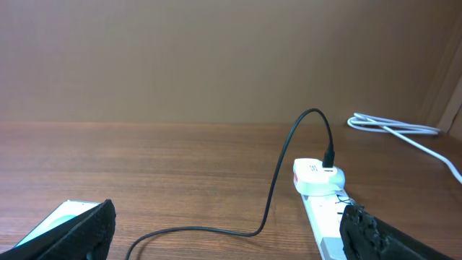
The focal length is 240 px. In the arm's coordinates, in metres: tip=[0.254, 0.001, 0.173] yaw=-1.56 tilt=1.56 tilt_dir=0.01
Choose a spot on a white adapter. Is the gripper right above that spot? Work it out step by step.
White adapter: at (318, 180)
Spot straight below the gripper: below the picture
Gap right in the picture ≈ 0.130 m
Gap up in the picture ≈ 0.203 m
Picture right, in the arm's axes = (cos(yaw), sin(yaw)) = (cos(-1.56), sin(-1.56)) = (0.011, -1.000)
Picture up, in the arm's axes = (-sin(yaw), cos(yaw)) = (1.000, 0.011)
Move = gap right × picture right + gap up × picture up = 0.130 × (0.011, -1.000) + 0.203 × (1.000, 0.011) = (0.204, -0.128) m
Target = tip + move = (0.254, 0.001) + (0.204, -0.128) = (0.458, -0.127) m
Length of the move = √(0.204² + (-0.128)²) = 0.241 m
Lined up (within 0.02 m)? 0.241 ≥ 0.02, so no
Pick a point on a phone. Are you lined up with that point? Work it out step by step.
Phone: at (71, 208)
Spot straight below the gripper: below the picture
Gap right in the picture ≈ -0.235 m
Gap up in the picture ≈ 0.191 m
Picture right, in the arm's axes = (cos(yaw), sin(yaw)) = (cos(-1.56), sin(-1.56)) = (0.011, -1.000)
Picture up, in the arm's axes = (-sin(yaw), cos(yaw)) = (1.000, 0.011)
Move = gap right × picture right + gap up × picture up = -0.235 × (0.011, -1.000) + 0.191 × (1.000, 0.011) = (0.188, 0.237) m
Target = tip + move = (0.254, 0.001) + (0.188, 0.237) = (0.442, 0.238) m
Length of the move = √(0.188² + 0.237²) = 0.303 m
Lined up (within 0.02 m)? 0.303 ≥ 0.02, so no
